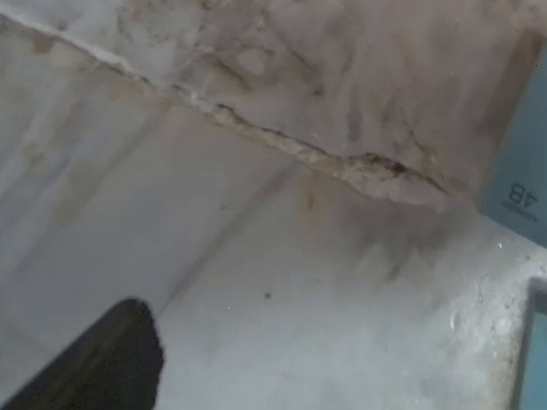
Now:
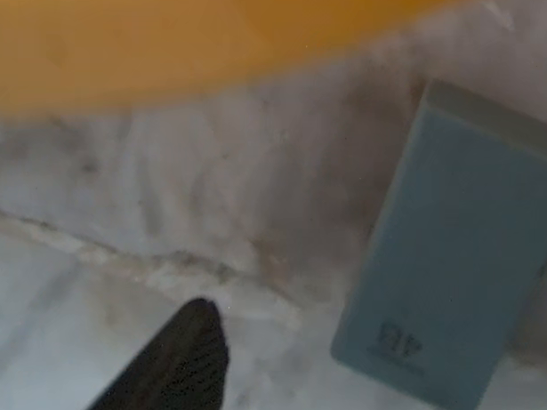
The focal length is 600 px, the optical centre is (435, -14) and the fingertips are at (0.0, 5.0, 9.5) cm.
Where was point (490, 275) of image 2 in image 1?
out of view
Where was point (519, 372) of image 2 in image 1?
out of view
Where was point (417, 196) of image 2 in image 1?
[540, 98]
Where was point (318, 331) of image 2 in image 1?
[458, 212]
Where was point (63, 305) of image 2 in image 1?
[278, 194]
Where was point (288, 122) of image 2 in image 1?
[455, 63]
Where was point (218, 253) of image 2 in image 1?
[395, 154]
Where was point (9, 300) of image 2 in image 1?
[239, 191]
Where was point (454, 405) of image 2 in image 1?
out of view
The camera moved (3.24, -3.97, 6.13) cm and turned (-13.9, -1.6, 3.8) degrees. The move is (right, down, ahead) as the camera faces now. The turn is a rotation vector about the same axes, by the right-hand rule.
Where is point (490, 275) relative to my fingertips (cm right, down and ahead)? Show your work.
Same point in image 1: out of view, so can't triangulate
Depth ≈ 8.6 cm
Right of the camera ≈ 0.8 cm
Down from the camera ≈ 3.9 cm
From the fingertips = (right, down, depth) - fingertips = (0.8, 3.9, 8.6) - (0.0, 5.0, 9.5) = (0.8, -1.1, -0.9) cm
If I closed now, would that point be between the fingertips? maybe
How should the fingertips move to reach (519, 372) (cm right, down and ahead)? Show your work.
Same point in image 1: out of view, so can't triangulate
Depth ≈ 10.0 cm
Right of the camera ≈ 1.4 cm
Down from the camera ≈ 6.0 cm
From the fingertips = (right, down, depth) - fingertips = (1.4, 6.0, 10.0) - (0.0, 5.0, 9.5) = (1.4, 1.0, 0.5) cm
If I closed now, would that point be between the fingertips? maybe
